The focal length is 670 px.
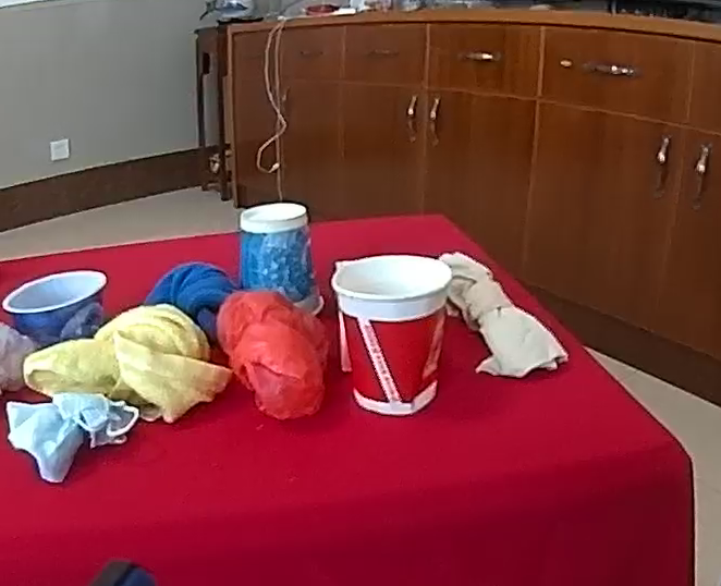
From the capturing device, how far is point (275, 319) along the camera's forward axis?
41.3cm

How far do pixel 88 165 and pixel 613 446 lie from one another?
9.368 feet

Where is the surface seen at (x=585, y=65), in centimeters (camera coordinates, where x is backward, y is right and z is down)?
(-130.6, 46.2, -49.5)

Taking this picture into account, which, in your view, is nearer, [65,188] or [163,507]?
[163,507]

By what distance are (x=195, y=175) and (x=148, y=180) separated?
23.2cm

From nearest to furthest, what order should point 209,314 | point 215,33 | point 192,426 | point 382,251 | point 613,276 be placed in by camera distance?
point 192,426 → point 209,314 → point 382,251 → point 613,276 → point 215,33

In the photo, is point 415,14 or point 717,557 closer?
point 717,557

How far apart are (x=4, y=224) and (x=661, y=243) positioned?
255.0cm

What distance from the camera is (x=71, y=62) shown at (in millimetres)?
2575

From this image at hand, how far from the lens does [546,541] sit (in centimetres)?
34.0

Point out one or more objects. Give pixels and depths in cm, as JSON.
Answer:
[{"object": "red-clothed table", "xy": [234, 561], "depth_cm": 31.3}, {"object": "red bag", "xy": [278, 349], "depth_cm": 38.7}]

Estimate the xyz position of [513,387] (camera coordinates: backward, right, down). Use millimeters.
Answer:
(-421, 99, 61)

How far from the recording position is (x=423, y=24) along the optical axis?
5.426ft

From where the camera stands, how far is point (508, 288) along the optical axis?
0.591 m

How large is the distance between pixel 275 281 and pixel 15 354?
205 millimetres

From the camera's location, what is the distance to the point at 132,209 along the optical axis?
2764 millimetres

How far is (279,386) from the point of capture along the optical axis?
1.233ft

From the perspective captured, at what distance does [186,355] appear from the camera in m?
0.403
